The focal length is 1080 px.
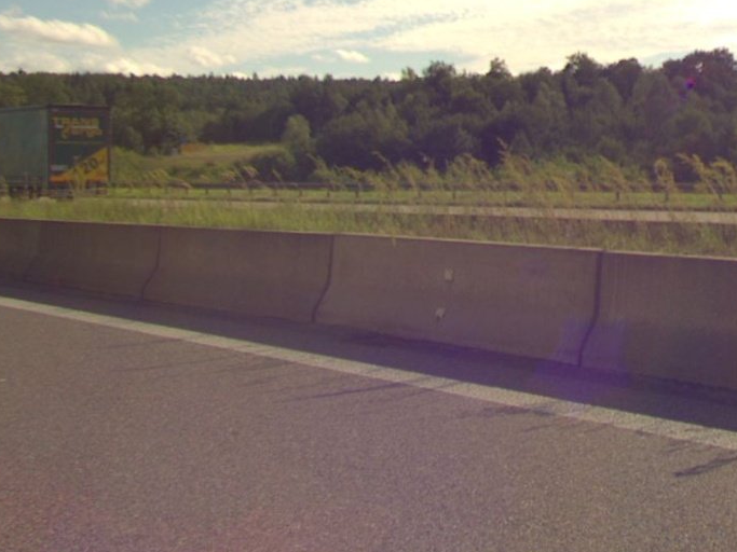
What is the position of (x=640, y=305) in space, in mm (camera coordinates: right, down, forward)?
(1972, 229, 7719)

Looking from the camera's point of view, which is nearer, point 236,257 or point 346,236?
point 346,236

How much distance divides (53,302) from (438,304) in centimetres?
587

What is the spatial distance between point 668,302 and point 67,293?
9.34m

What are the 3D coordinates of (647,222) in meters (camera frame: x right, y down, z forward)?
(2.57, -0.45, 9.75)

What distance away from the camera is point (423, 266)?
9.73 metres

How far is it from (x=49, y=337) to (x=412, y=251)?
3411mm

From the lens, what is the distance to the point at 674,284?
747 centimetres

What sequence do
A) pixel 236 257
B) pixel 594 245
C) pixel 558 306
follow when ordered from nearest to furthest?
pixel 558 306
pixel 594 245
pixel 236 257

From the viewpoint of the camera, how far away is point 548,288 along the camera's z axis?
8.46 meters

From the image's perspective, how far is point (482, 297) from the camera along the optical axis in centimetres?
909

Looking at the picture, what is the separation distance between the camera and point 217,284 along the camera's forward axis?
12.4m

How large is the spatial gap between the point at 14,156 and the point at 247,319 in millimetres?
40469

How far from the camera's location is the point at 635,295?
7733mm

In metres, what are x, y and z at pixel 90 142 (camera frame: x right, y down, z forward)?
(-10.61, -5.21, 45.54)

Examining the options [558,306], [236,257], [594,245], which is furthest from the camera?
[236,257]

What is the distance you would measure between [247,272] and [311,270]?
3.96ft

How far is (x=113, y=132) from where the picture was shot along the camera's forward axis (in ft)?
151

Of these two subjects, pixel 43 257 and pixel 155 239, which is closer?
pixel 155 239

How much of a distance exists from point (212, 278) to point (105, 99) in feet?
114

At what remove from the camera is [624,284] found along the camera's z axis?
25.7ft

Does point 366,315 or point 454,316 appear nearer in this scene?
point 454,316

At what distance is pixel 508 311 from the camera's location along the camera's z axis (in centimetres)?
873
